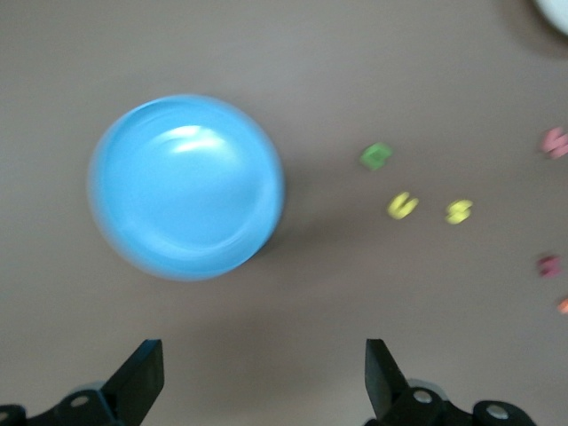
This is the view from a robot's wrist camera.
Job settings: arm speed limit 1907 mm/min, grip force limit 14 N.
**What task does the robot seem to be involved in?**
Possibly picking up or sorting small items

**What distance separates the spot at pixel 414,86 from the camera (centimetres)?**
Approx. 37.3 cm.

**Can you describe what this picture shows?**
A slightly blurry view past two black gripper fingers shows a round blue plate and several small colourful pieces scattered on a plain grey-brown surface.

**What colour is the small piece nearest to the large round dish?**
Green

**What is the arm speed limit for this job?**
1907 mm/min

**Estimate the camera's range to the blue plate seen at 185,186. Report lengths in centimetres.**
Approx. 38.5 cm.

